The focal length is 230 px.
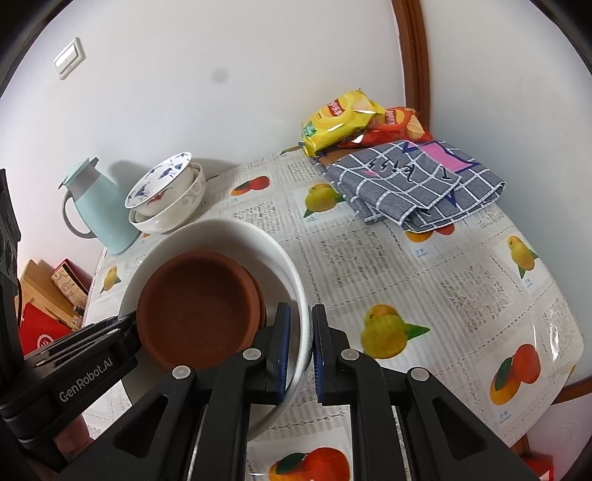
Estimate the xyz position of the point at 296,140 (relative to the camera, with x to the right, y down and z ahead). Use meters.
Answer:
(-0.011, -0.283, 0.528)

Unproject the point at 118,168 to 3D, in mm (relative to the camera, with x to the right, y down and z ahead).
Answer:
(-469, -218, 418)

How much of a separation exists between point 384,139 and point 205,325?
45.2cm

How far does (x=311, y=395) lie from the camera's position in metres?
0.199

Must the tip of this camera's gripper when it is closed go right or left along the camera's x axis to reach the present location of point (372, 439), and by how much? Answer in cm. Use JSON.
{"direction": "right", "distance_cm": 1.7}

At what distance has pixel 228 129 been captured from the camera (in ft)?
1.521

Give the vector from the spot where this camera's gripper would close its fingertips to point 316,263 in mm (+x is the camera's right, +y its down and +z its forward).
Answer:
(20, -22, 168)

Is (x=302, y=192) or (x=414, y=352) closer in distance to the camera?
(x=414, y=352)

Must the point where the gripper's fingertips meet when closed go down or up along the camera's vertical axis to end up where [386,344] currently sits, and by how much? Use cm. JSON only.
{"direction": "down", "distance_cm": 6.0}

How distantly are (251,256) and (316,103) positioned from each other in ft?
1.661

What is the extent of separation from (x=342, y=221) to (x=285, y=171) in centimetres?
19.3

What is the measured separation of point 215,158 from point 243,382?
21.86 inches

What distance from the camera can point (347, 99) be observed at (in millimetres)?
378

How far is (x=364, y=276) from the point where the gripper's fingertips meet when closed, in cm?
16.2

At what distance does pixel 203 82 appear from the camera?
36.4cm

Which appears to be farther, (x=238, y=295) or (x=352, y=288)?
(x=352, y=288)

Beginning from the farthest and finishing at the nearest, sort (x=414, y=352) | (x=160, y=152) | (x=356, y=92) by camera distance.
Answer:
(x=160, y=152) > (x=356, y=92) > (x=414, y=352)

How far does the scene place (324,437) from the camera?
16.8 centimetres

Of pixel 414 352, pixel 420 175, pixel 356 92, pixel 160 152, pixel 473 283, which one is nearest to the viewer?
pixel 414 352

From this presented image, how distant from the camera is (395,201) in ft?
0.848

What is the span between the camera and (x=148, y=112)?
0.362 meters

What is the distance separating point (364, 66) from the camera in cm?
41.4

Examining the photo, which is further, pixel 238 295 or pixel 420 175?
pixel 420 175

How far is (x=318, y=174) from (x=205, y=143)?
0.291m

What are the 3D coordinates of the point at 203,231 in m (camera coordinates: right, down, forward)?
(-0.058, -0.012, 0.128)

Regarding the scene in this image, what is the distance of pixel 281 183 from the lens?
429mm

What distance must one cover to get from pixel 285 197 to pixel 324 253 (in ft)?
0.476
